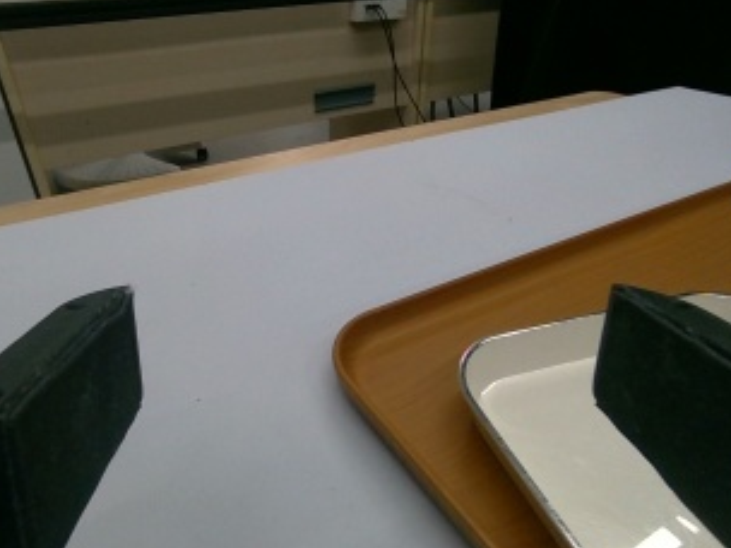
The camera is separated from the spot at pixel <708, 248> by 320 millimetres.
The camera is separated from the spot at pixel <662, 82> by 1210 millimetres.
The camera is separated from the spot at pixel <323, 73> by 1469 millimetres.
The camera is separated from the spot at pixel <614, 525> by 167 millimetres.
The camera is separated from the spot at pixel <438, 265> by 303 millimetres.
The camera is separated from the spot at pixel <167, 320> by 252 millimetres.
